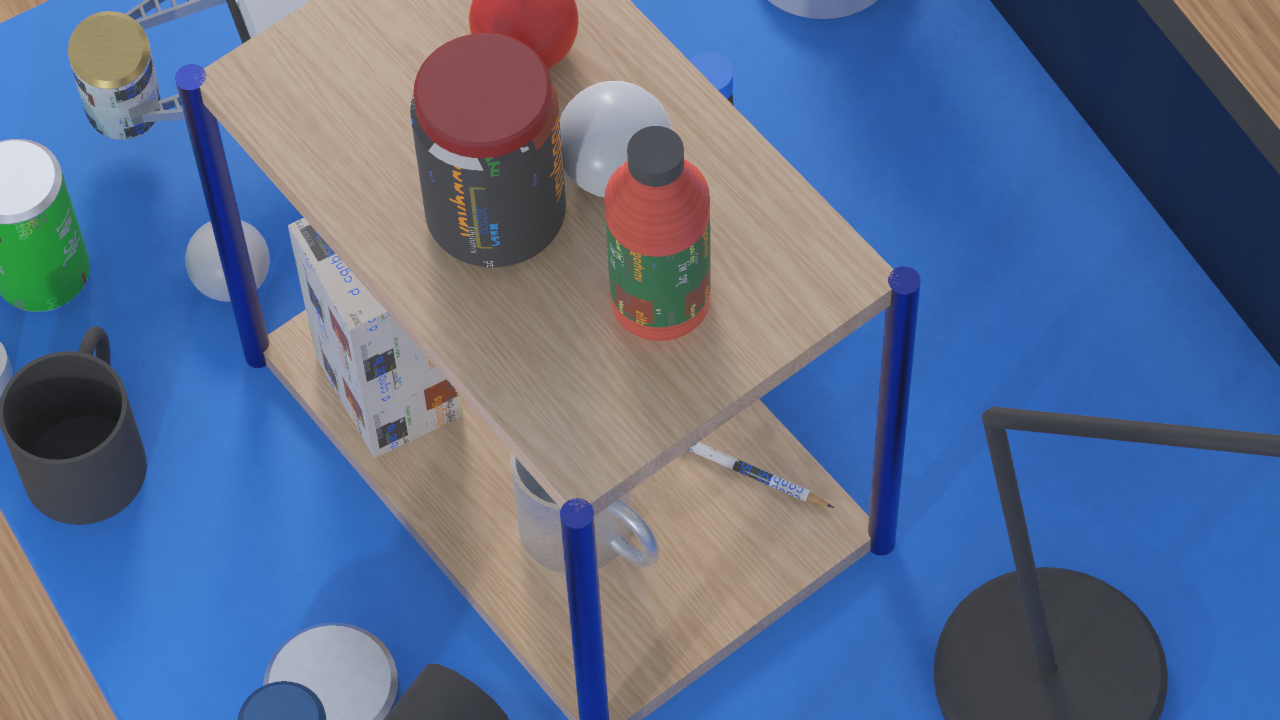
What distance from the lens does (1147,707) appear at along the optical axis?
212.2 centimetres

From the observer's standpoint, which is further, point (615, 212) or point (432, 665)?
point (615, 212)

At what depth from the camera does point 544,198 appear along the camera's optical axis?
6.170 feet

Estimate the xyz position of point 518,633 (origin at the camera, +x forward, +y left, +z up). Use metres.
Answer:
(2.158, 0.078, -0.174)

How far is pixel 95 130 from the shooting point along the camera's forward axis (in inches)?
93.57

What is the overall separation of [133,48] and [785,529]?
52.9 cm

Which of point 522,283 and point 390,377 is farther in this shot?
point 390,377

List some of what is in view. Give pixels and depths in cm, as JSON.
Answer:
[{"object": "jar", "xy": [488, 150], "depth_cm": 181.8}, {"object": "can", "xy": [113, 72], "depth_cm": 220.8}]

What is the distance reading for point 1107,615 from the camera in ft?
7.07

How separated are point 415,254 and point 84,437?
41.7 cm

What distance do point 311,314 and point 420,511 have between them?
0.480 feet

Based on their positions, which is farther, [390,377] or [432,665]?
[390,377]

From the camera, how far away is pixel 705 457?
7.262ft

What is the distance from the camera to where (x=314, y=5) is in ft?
6.62

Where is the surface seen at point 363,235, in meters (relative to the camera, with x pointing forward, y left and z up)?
(1.937, 0.158, 0.071)

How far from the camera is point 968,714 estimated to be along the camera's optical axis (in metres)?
2.12

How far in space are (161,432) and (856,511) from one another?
0.47 meters

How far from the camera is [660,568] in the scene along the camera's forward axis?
2.18 m
